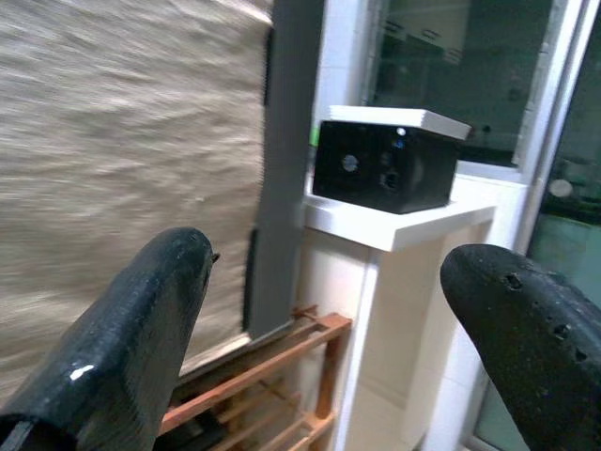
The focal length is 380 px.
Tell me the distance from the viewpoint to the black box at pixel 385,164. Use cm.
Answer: 61.8 centimeters
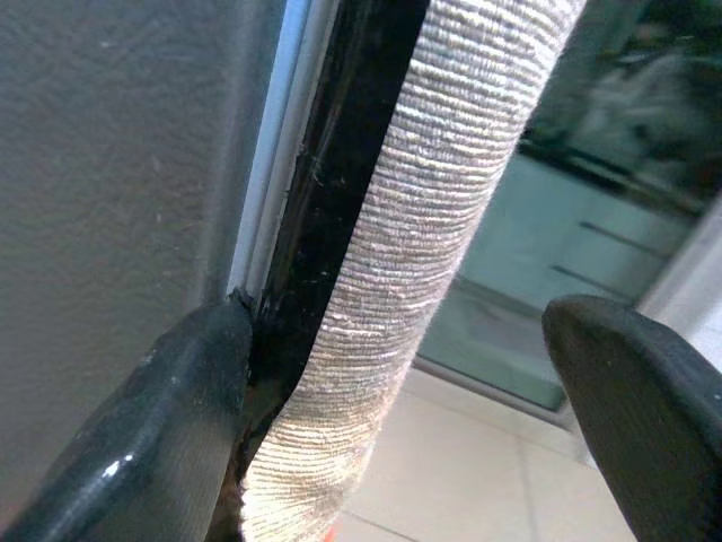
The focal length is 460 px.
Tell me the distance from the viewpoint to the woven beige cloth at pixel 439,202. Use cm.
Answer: 8.1 centimeters
